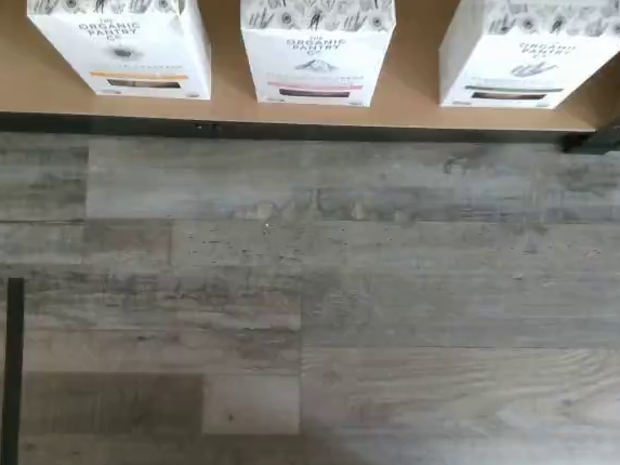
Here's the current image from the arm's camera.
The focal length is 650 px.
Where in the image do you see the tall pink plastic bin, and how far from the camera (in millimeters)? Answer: I can't find the tall pink plastic bin in this picture.
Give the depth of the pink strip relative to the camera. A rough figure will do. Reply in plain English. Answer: Relative to the camera, the pink strip sits at a depth of 643 mm.
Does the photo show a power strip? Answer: no
